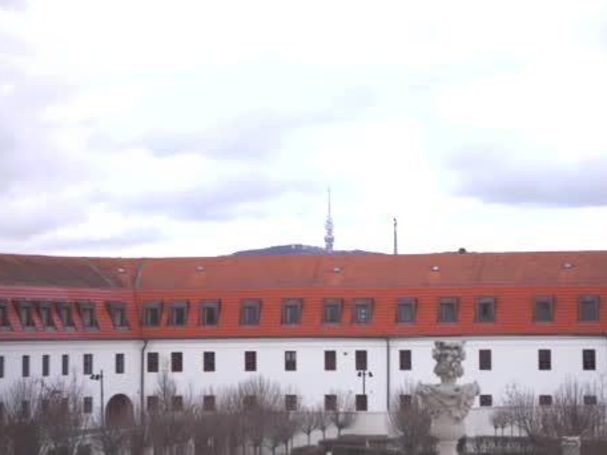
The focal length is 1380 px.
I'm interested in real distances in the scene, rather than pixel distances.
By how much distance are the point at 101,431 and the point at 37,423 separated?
3.49 m

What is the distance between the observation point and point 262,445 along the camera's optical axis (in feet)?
241

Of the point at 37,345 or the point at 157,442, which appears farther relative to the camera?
the point at 37,345

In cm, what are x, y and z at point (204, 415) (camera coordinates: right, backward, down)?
(-492, -6864, 934)

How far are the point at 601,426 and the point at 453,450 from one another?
28.8m

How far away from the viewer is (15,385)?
7674 cm

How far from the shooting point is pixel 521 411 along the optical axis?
74151 mm

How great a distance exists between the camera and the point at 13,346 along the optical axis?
78.2 meters

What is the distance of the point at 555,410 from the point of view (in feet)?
234

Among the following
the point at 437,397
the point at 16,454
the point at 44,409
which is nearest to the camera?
the point at 437,397

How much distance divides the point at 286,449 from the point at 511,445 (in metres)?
12.4

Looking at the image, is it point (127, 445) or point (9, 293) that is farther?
point (9, 293)

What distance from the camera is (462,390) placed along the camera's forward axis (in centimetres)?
4387

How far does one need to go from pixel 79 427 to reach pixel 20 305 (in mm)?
20192

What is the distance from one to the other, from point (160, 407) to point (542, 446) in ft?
62.7

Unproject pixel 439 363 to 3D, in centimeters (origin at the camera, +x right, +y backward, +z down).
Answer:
(442, -4475, 442)

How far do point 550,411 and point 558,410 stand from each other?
18.0 inches

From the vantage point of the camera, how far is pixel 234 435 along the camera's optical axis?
67368 mm

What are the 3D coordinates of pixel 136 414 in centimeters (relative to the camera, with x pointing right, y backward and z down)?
(-842, -6982, 943)

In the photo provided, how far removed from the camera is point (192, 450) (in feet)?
210

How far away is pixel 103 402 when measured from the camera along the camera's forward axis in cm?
7961

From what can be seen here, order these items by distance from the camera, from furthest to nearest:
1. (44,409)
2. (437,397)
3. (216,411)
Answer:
(216,411) → (44,409) → (437,397)

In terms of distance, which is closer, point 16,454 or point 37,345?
point 16,454
